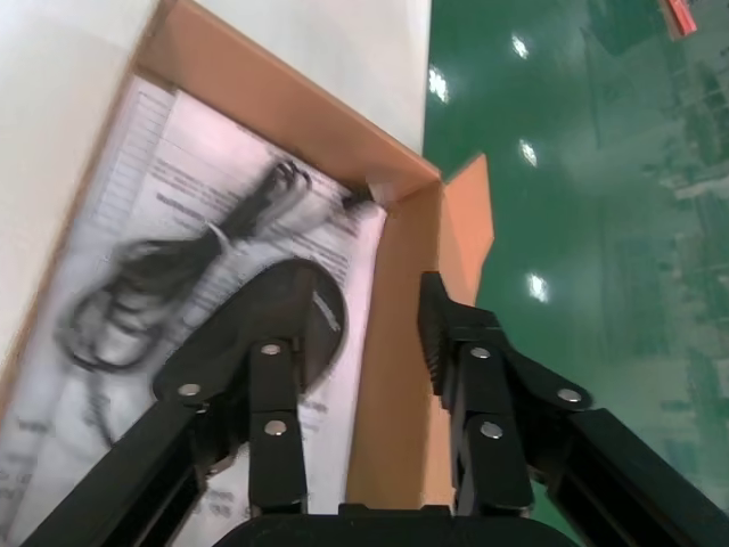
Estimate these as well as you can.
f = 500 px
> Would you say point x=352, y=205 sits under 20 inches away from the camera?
Yes.
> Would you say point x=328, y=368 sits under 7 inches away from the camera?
No.
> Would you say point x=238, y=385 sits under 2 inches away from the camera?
No.
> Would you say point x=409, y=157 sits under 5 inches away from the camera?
No.
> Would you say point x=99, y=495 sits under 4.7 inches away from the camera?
Yes.
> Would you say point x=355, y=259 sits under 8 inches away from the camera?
No.
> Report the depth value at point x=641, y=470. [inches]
Maybe 3.5 inches.
